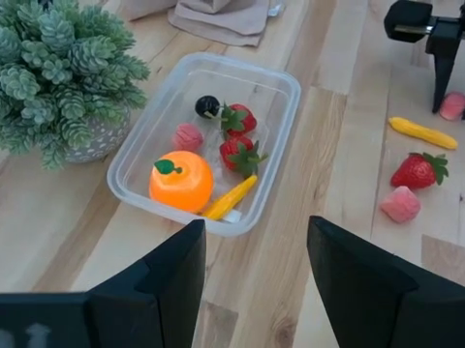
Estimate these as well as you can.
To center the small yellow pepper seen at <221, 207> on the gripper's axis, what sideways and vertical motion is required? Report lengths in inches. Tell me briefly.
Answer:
It's 0.6 inches left and 2.5 inches down.
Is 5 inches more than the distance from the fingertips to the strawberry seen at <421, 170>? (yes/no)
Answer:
No
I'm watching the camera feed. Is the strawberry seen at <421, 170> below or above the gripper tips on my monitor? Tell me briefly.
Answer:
In the frame, the strawberry seen at <421, 170> is above the gripper tips.
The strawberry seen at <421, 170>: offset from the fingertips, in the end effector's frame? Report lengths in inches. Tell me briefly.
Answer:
It's 6.4 inches right, 1.3 inches down and 6.5 inches forward.
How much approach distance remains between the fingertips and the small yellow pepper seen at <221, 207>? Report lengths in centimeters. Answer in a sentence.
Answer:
Ignoring sideways offset, the small yellow pepper seen at <221, 207> is ahead of the fingertips along the approach axis by 15.1 centimeters.
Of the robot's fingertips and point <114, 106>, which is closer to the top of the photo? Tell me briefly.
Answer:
Point <114, 106> is closer to the top edge than the robot's fingertips.
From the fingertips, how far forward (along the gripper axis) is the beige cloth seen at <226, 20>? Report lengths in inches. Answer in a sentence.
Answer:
The fingertips would draw level with the beige cloth seen at <226, 20> after a forward move of 13.7 inches.
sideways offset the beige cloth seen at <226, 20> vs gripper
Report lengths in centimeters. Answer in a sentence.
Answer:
The lateral move that lines the hand up with the beige cloth seen at <226, 20> is 1.1 centimeters left.
